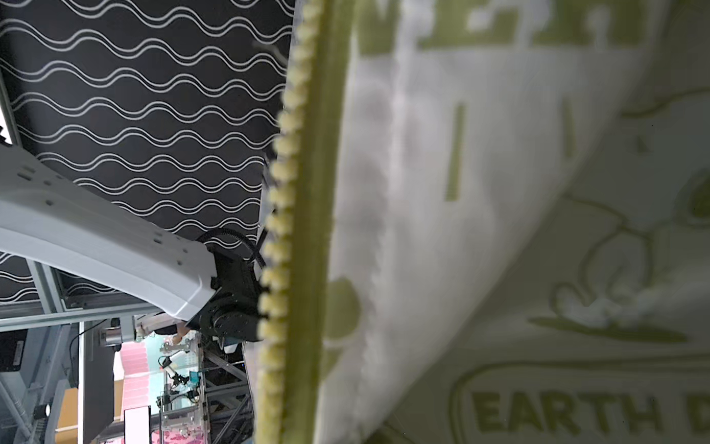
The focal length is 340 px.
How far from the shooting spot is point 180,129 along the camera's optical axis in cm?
53.3

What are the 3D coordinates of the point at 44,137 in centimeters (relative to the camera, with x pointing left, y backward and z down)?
(45.3, -44.9, -11.6)

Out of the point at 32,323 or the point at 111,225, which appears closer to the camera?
the point at 111,225

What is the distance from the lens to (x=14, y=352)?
0.64 m

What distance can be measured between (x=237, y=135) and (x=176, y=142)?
100mm

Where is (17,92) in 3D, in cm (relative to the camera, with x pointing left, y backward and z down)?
(45.3, -41.1, -16.3)

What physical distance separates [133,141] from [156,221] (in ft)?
0.48

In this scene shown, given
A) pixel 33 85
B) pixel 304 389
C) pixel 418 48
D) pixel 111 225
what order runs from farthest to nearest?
pixel 33 85
pixel 111 225
pixel 304 389
pixel 418 48

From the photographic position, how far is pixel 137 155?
520 millimetres

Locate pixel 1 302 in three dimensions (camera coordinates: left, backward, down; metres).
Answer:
(0.650, -0.544, 0.139)

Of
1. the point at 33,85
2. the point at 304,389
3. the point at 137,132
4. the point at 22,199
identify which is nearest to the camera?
the point at 304,389

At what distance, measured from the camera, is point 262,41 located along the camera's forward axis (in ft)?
1.72

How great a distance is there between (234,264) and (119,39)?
1.108 feet

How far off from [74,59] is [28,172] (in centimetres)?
28.2

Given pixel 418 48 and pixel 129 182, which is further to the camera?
pixel 129 182

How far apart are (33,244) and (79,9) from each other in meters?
0.33

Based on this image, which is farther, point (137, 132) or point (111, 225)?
point (137, 132)

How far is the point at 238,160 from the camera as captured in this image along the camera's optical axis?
605 millimetres

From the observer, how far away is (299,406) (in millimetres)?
72

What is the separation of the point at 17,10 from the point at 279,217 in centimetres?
55.7

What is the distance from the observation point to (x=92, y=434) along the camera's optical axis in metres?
0.71

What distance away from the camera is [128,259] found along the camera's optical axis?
286 millimetres

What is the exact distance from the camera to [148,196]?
56.2cm
